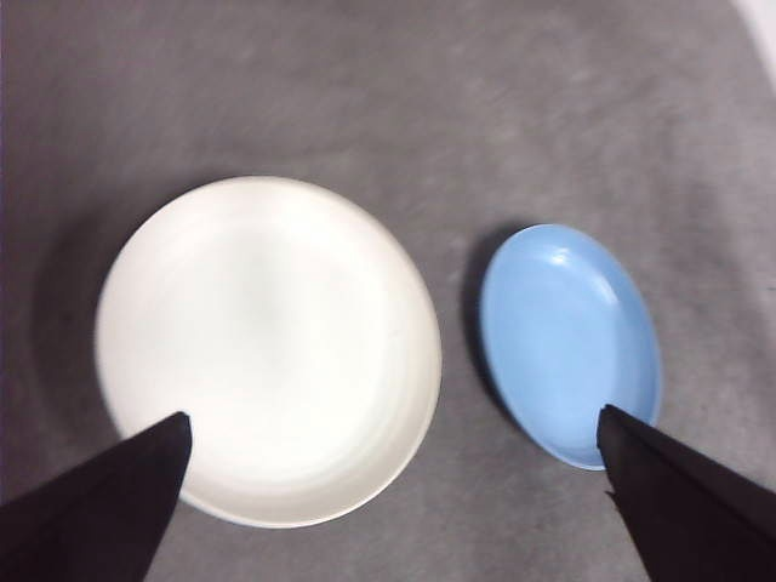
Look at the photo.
Check: the blue plate at [570, 338] lies to the left of the end effector? Return a boolean.

False

Am I to the right of the white plate at [262, 312], meaning I should slide left? Return a boolean.

True

How far does the arm still need to advance before the fingertips are even with the white plate at [262, 312]? Reply in plain English.

That'd be 0.209 m.

